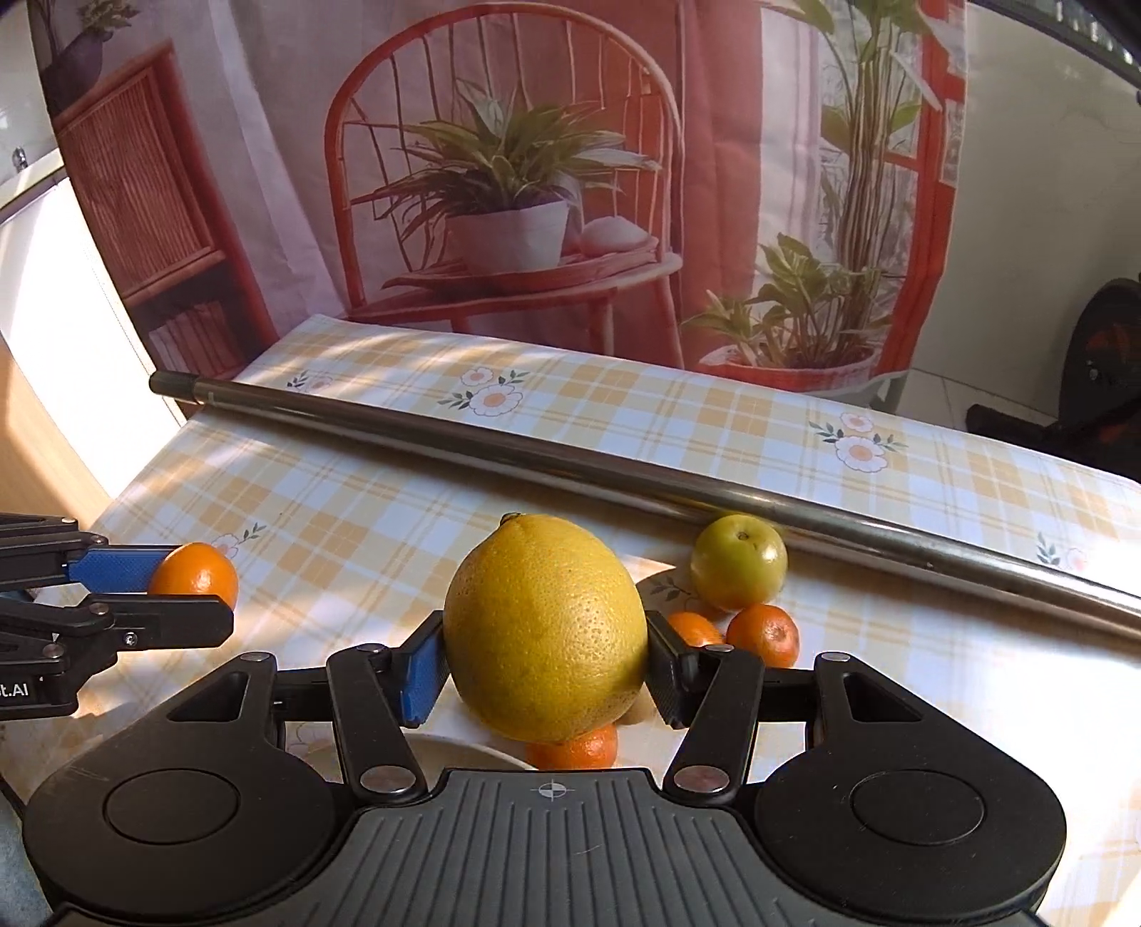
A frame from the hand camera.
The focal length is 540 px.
Prompt: Would 'it's to the right of the small orange located at (196, 567)' be a correct hint for locating the large yellow citrus located at (544, 619) in this photo? Format: JSON
Response: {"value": "yes"}

Prompt: Measuring sideways from the small orange located at (196, 567), which edge of the frame, right or left, could a ruler reach only in the longest distance? Format: JSON
Response: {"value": "right"}

Prompt: If a photographer sorted just the large yellow citrus located at (544, 619) and the metal pole located at (647, 487) into near and far layers, would the large yellow citrus located at (544, 619) go in the foreground or the background? Format: JSON
Response: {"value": "the foreground"}

